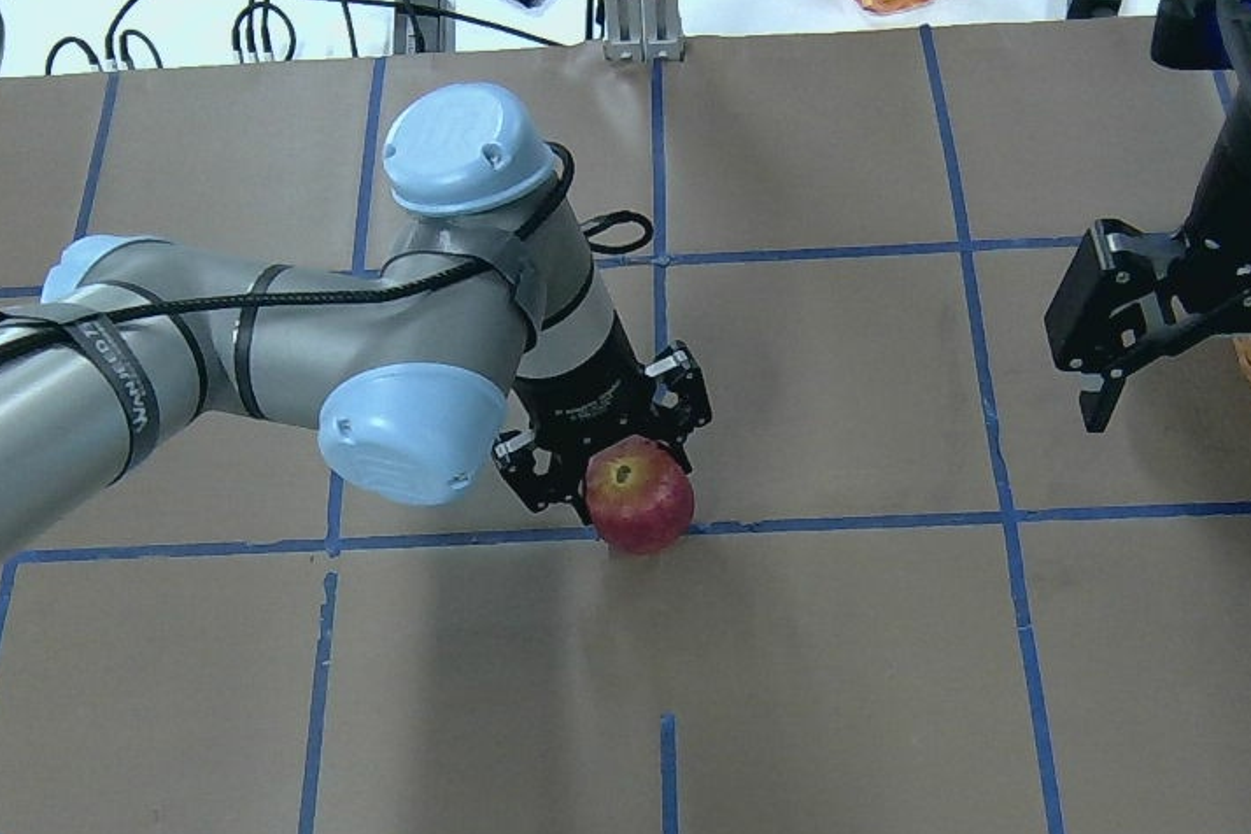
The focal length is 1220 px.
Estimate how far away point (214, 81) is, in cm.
109.5
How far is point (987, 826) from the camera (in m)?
0.786
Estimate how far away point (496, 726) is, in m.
0.832
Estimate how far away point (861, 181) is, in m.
1.000
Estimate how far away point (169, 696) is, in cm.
85.7
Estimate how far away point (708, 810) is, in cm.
80.0
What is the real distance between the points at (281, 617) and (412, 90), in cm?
50.2
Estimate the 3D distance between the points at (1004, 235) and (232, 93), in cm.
68.0
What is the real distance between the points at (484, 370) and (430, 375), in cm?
2.8
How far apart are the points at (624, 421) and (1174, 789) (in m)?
0.427
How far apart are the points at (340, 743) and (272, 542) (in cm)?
16.7
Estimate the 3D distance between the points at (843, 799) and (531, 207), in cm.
43.2
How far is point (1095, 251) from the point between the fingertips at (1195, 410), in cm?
11.6
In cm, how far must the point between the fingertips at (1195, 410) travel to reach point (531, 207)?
31.8
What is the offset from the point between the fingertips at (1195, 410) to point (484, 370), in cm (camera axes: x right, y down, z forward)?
-31.8, -1.9, 0.4
